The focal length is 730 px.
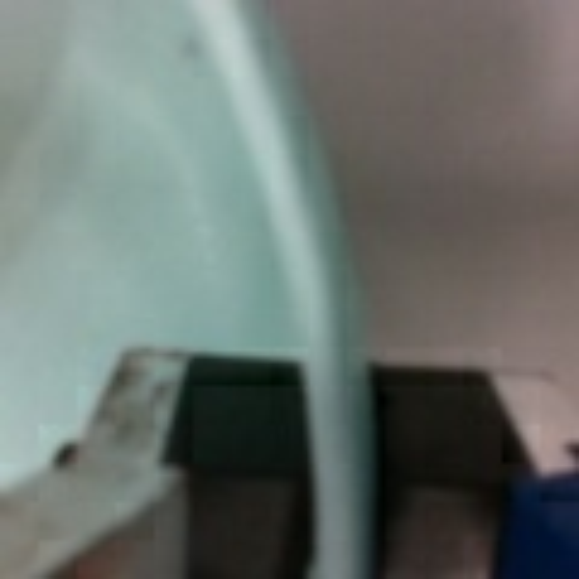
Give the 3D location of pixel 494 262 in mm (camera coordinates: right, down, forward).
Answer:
(39, -11, 158)

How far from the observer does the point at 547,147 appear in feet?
0.51

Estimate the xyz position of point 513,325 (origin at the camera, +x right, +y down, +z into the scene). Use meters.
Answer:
(0.044, 0.003, 0.160)

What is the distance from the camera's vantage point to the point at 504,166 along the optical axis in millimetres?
156

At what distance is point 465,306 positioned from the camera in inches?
6.30

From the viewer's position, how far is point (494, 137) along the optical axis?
15.6cm

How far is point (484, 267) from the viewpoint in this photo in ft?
0.52

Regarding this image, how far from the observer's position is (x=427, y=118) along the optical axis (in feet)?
0.52

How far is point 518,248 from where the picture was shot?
15.8cm

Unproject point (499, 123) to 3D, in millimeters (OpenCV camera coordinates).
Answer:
(39, -40, 155)

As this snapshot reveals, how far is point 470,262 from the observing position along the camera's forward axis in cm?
15.9

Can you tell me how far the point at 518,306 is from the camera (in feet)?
0.52
